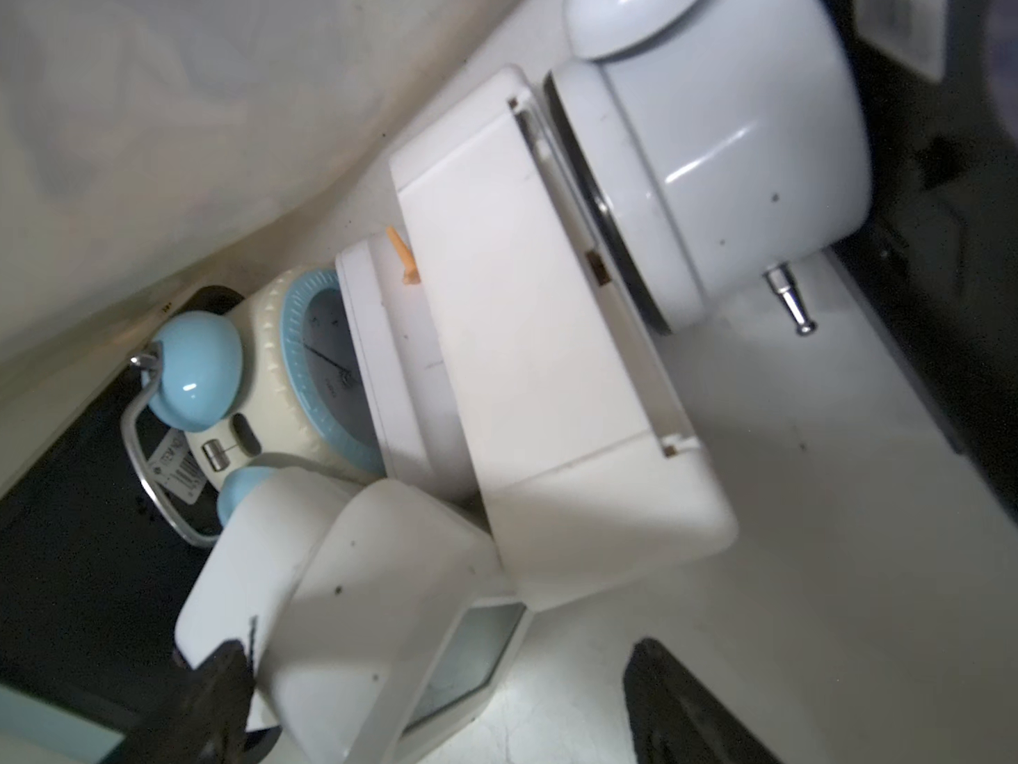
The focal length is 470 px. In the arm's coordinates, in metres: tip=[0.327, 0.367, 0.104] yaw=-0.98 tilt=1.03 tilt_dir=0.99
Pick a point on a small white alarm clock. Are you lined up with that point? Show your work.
Small white alarm clock: at (358, 607)
Spot straight below the gripper: (442, 673)
Gap right in the picture ~ -0.011 m
Gap up in the picture ~ 0.011 m
Picture right, in the arm's axes = (cos(yaw), sin(yaw)) = (cos(-0.98), sin(-0.98)) = (0.557, -0.830)
Picture up, in the arm's axes = (-sin(yaw), cos(yaw)) = (0.830, 0.557)
Move = gap right * picture right + gap up * picture up = -0.011 * (0.557, -0.830) + 0.011 * (0.830, 0.557) = (0.003, 0.015) m
Goal = tip + move = (0.327, 0.367) + (0.003, 0.015) = (0.330, 0.382) m
Distance to move = sqrt(0.003**2 + 0.015**2) = 0.015 m
Lined up (within 0.02 m)? 0.015 < 0.02, so yes
